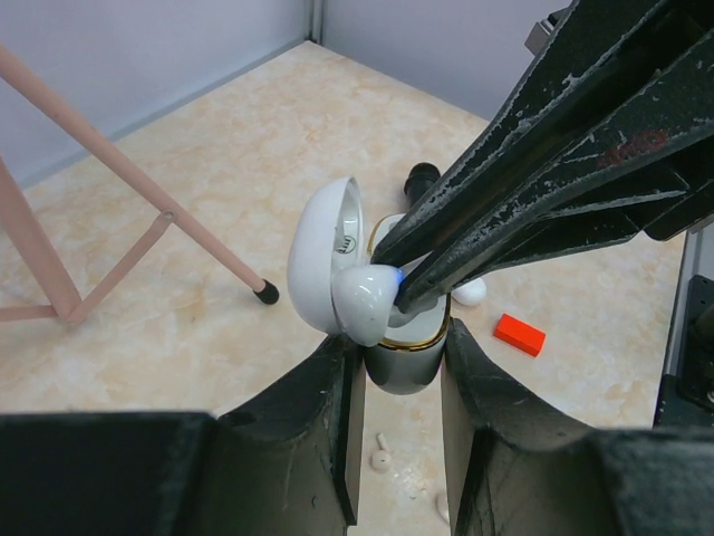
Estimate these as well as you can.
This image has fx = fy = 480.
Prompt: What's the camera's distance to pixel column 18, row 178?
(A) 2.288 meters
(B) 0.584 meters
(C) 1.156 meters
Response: B

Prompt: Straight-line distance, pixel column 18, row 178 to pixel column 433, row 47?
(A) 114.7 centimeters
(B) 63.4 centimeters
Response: B

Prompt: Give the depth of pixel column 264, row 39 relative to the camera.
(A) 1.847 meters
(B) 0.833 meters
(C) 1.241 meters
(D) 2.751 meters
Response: B

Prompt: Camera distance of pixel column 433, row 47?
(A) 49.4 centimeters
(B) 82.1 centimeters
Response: B

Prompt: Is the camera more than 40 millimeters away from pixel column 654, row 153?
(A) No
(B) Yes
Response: B

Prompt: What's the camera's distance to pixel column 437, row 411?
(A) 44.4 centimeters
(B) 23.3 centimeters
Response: A

